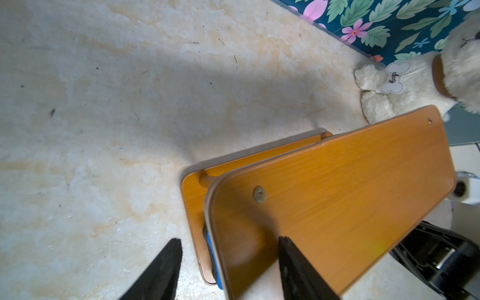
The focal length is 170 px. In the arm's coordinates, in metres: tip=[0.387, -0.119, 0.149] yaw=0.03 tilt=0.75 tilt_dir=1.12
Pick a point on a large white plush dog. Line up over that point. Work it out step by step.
Large white plush dog: pixel (425, 80)
Where the gripper would land: (232, 245)
Error right in the image ≈ 0.385 m
Error up in the image ≈ 0.199 m
Image right, in the arm's axes = (cos(yaw), sin(yaw)) = (cos(0.03), sin(0.03)) = (1.000, 0.030)
Image up, in the arm's axes = (-sin(yaw), cos(yaw)) = (-0.030, 1.000)
Move = error right * image right + error up * image up = 0.385 * (1.000, 0.030) + 0.199 * (-0.030, 1.000) = (0.379, 0.211) m
Goal = tip + move = (0.387, -0.119) + (0.379, 0.211) = (0.766, 0.092) m
Distance to move = sqrt(0.379^2 + 0.211^2) = 0.434 m
Lined up before the move (within 0.02 m)? 0.434 >= 0.02, so no
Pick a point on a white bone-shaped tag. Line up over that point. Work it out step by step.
White bone-shaped tag: pixel (392, 86)
Where the gripper would land: (232, 245)
Error right in the image ≈ 0.375 m
Error up in the image ≈ 0.208 m
Image right, in the arm's axes = (cos(yaw), sin(yaw)) = (cos(0.03), sin(0.03)) = (1.000, 0.030)
Image up, in the arm's axes = (-sin(yaw), cos(yaw)) = (-0.030, 1.000)
Move = error right * image right + error up * image up = 0.375 * (1.000, 0.030) + 0.208 * (-0.030, 1.000) = (0.369, 0.219) m
Goal = tip + move = (0.387, -0.119) + (0.369, 0.219) = (0.756, 0.100) m
Distance to move = sqrt(0.369^2 + 0.219^2) = 0.429 m
Lined up before the move (within 0.02 m)? 0.429 >= 0.02, so no
